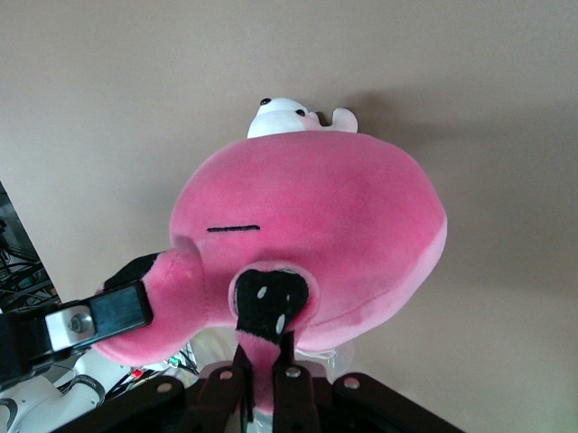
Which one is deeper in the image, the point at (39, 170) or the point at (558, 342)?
the point at (39, 170)
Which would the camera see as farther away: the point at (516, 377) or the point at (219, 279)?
the point at (516, 377)
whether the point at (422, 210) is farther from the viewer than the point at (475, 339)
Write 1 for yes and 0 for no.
0
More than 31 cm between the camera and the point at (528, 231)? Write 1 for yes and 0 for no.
1
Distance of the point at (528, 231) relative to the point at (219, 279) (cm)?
43.1 cm
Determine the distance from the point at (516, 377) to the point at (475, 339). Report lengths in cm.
8.0 cm
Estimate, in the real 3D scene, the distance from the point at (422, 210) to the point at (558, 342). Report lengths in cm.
45.0 cm
